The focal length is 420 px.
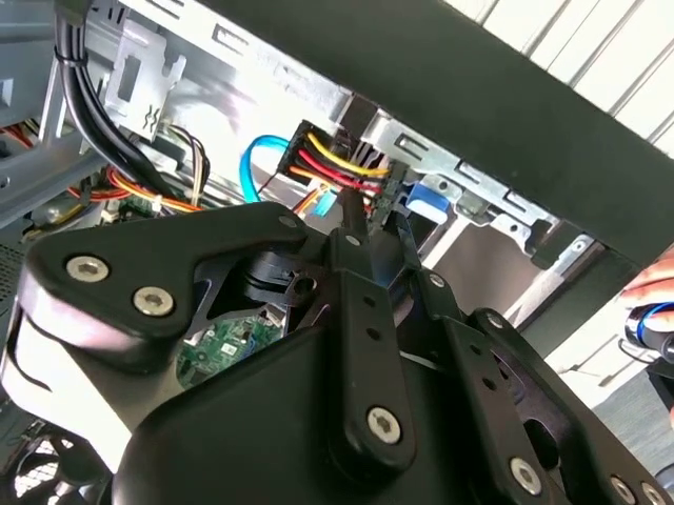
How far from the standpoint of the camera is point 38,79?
0.844 feet

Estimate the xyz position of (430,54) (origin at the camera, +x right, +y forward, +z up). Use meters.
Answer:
(0.029, 0.128, 0.060)

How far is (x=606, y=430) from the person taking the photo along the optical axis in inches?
3.62

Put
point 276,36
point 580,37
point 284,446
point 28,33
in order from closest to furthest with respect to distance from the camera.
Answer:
point 284,446
point 276,36
point 28,33
point 580,37

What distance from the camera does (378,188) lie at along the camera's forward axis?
0.173 m

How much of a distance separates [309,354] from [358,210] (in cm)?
7.7

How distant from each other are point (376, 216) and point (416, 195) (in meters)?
0.019

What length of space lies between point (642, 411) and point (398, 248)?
197.1cm

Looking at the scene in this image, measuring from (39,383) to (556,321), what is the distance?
177mm

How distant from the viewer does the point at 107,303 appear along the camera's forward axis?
66mm

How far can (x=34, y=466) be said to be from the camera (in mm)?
335

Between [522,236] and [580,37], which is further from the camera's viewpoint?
[580,37]

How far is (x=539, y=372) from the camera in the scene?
10.6 centimetres

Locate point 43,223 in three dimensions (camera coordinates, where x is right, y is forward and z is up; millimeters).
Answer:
(-238, 336, 22)

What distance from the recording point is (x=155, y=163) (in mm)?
321

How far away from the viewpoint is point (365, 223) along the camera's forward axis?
0.140 meters

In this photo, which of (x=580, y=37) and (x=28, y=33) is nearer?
(x=28, y=33)

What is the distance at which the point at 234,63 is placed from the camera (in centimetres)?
13.6

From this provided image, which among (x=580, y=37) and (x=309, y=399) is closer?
(x=309, y=399)

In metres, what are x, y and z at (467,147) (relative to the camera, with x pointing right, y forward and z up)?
(0.044, 0.140, 0.035)

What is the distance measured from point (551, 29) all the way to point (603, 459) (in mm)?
287

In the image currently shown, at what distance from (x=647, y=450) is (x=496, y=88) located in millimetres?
2189

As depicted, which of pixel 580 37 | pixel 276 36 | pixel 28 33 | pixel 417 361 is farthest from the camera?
pixel 580 37
